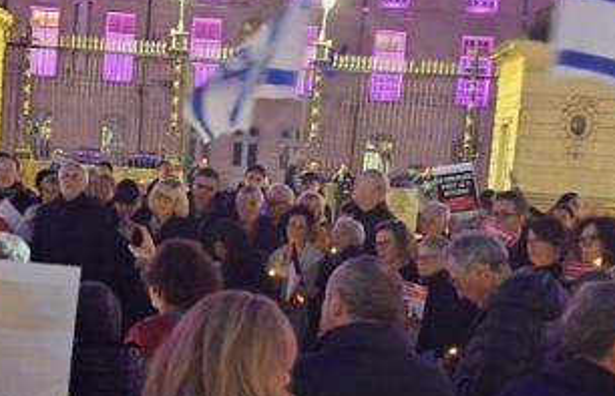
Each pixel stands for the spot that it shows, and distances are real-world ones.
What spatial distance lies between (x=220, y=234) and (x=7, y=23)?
34.7ft

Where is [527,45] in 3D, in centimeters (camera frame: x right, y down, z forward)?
(309, -214, 1623)

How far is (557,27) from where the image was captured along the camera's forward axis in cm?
778

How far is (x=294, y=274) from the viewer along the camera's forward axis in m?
8.91

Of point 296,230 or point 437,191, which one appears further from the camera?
point 437,191

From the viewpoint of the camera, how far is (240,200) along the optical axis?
33.1 ft

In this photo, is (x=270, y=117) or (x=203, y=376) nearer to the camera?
(x=203, y=376)

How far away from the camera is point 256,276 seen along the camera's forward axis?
8030 millimetres

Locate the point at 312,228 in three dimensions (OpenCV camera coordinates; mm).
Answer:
(40, 258, 9612)

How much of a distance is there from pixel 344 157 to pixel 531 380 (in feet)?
116

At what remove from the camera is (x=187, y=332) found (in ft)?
9.70

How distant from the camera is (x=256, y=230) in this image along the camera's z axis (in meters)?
10.1

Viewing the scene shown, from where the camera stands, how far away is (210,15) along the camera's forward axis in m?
45.9

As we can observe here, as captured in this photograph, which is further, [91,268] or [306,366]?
[91,268]

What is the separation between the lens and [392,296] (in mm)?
4108

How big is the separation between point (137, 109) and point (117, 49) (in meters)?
23.7

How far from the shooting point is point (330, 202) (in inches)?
692

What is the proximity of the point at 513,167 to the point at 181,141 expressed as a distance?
17.4 ft

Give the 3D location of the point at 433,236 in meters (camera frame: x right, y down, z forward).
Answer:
(0.96, 0.30, 8.75)

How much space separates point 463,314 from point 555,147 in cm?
968

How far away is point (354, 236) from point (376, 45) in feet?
127

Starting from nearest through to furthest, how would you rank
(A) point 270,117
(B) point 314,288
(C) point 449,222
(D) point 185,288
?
(D) point 185,288 < (B) point 314,288 < (C) point 449,222 < (A) point 270,117

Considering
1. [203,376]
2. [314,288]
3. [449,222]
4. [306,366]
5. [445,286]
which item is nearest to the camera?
[203,376]
